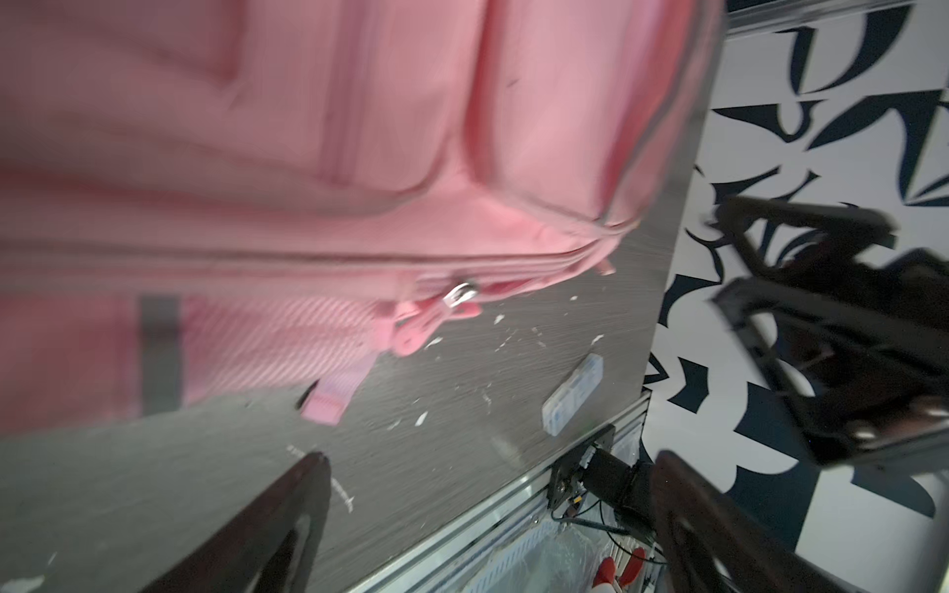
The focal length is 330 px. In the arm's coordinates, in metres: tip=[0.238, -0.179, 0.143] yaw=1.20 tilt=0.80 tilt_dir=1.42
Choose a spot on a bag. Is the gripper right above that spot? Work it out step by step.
Bag: pixel (324, 171)
Going straight down, the gripper lands at: (349, 361)
Offset right in the picture ≈ -0.013 m
Offset up in the picture ≈ 0.078 m
Picture right, in the arm's axes = (cos(yaw), sin(yaw)) = (cos(1.20), sin(1.20)) = (0.362, 0.932)
Picture up, in the arm's axes = (-sin(yaw), cos(yaw)) = (-0.932, 0.362)
Move = offset right × picture right + offset up × picture up = -0.013 × (0.362, 0.932) + 0.078 × (-0.932, 0.362) = (-0.077, 0.016) m
Goal = tip + move = (0.238, -0.179) + (-0.077, 0.016) = (0.161, -0.163) m
Distance to move = √((-0.077)² + 0.016²) = 0.079 m
Lined up (within 0.02 m)? 0.079 ≥ 0.02, so no
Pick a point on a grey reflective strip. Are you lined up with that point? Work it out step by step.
Grey reflective strip: pixel (159, 310)
Going straight down, the gripper lands at: (349, 361)
Offset right in the picture ≈ -0.056 m
Offset up in the picture ≈ 0.041 m
Picture right, in the arm's axes = (cos(yaw), sin(yaw)) = (cos(1.20), sin(1.20)) = (0.362, 0.932)
Picture up, in the arm's axes = (-sin(yaw), cos(yaw)) = (-0.932, 0.362)
Move = offset right × picture right + offset up × picture up = -0.056 × (0.362, 0.932) + 0.041 × (-0.932, 0.362) = (-0.058, -0.037) m
Goal = tip + move = (0.238, -0.179) + (-0.058, -0.037) = (0.180, -0.216) m
Distance to move = √((-0.058)² + (-0.037)²) = 0.069 m
Lined up (within 0.02 m)? 0.069 ≥ 0.02, so no
